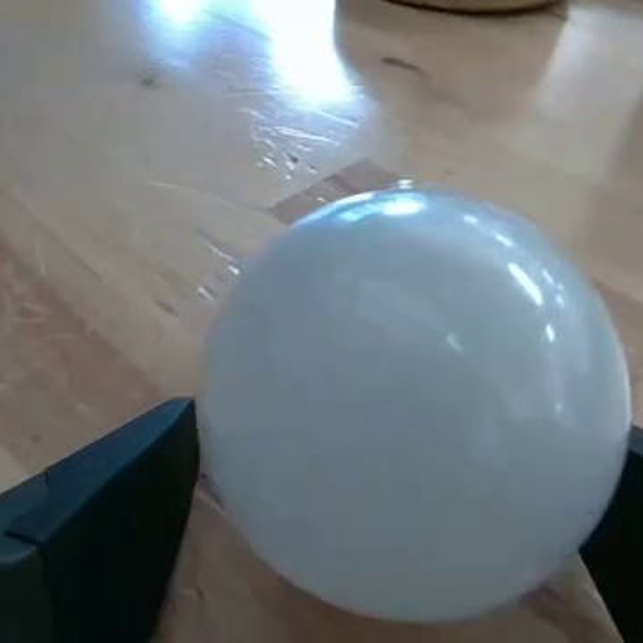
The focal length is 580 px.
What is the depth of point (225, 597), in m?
0.092
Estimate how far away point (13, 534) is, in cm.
6.0
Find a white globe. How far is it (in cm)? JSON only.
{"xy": [411, 408], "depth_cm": 7.1}
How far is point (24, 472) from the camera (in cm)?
10.5
